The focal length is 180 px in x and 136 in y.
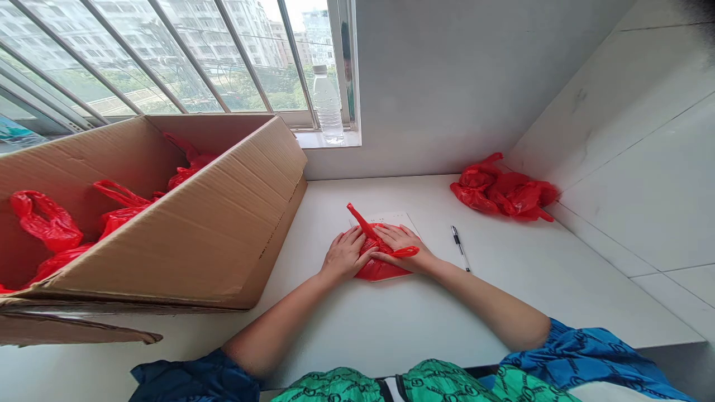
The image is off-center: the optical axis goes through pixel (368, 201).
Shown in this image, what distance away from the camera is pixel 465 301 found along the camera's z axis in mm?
308

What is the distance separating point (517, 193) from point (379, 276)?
49.0 cm

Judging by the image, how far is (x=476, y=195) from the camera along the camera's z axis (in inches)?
19.73

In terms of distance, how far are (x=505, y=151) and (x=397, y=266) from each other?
24.92 inches

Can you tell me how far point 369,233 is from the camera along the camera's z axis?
0.405 metres

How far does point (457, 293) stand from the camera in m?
0.312

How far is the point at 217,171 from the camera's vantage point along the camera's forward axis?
234mm

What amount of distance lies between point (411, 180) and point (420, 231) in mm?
292

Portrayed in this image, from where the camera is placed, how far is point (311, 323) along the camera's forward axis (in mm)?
297

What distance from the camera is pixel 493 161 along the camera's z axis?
620 millimetres

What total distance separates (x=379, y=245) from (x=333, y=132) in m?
0.438

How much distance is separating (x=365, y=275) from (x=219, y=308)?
240 mm

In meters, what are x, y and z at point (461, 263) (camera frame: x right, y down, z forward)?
(0.207, 0.185, 0.393)

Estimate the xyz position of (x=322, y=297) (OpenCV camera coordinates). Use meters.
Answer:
(-0.083, 0.232, 0.316)

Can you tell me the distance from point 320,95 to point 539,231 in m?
0.775

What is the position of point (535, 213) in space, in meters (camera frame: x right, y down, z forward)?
(0.445, 0.044, 0.470)

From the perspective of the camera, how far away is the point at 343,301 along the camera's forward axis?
0.330 metres

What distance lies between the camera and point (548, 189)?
1.598 feet
